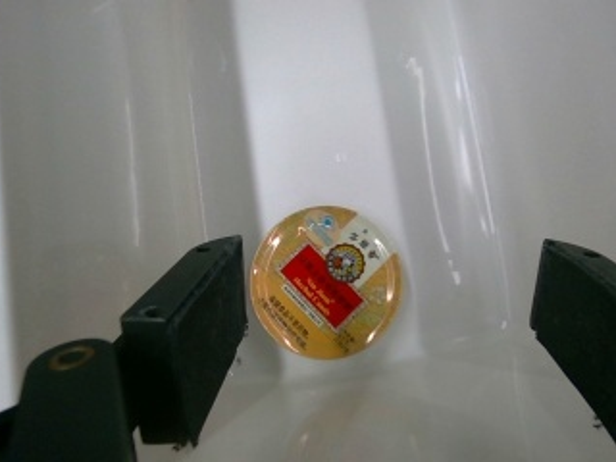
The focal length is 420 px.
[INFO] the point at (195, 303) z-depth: 0.074 m
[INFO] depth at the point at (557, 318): 0.087 m
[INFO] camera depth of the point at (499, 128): 0.213 m
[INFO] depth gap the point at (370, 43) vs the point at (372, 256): 0.043 m
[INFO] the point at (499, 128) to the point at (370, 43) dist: 0.086 m
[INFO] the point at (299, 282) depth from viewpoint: 0.191 m
